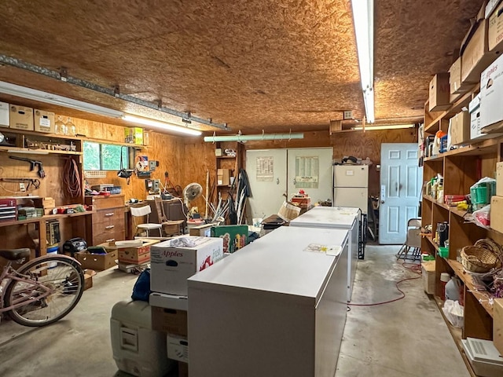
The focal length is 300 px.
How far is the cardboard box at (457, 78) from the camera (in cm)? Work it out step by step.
Endpoints: (456, 59), (466, 91)
Actual span ~ 26.2 cm
Span in the image = sqrt((466 - 456)**2 + (91 - 59)**2) = 34 px
Distance from the camera = focal length * actual span / span in the image = 300 * 26.2 / 34 = 231.2 cm
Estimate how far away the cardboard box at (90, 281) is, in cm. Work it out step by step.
Endpoints: (88, 269), (87, 289)
Actual span ~ 25.5 cm
Span in the image = sqrt((88 - 87)**2 + (289 - 269)**2) = 20 px
Distance from the camera = focal length * actual span / span in the image = 300 * 25.5 / 20 = 382.5 cm
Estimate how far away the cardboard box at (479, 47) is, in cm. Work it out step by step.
Endpoints: (486, 19), (463, 82)
Actual span ~ 41.5 cm
Span in the image = sqrt((486 - 463)**2 + (82 - 19)**2) = 67 px
Distance from the camera = focal length * actual span / span in the image = 300 * 41.5 / 67 = 185.8 cm
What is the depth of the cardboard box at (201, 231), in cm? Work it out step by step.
Endpoints: (189, 233), (215, 224)
Actual span ~ 38.6 cm
Span in the image = sqrt((215 - 189)**2 + (233 - 224)**2) = 28 px
Distance from the camera = focal length * actual span / span in the image = 300 * 38.6 / 28 = 413.6 cm
